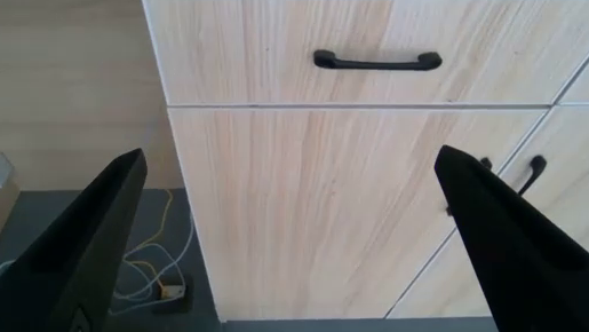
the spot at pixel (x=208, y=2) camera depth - 34.2 cm.
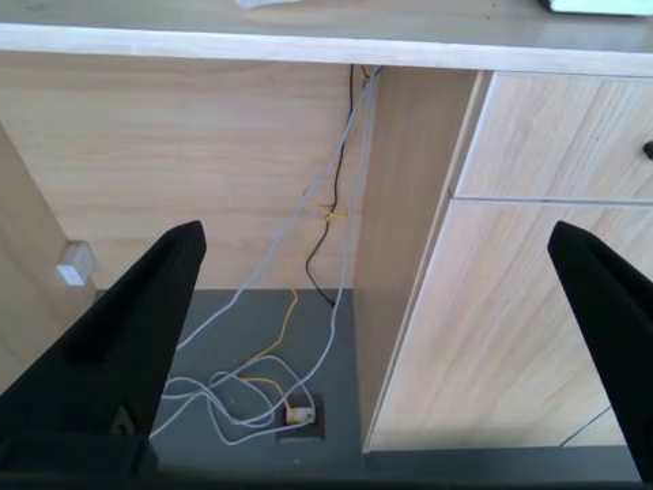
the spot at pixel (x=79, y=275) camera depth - 117.4 cm.
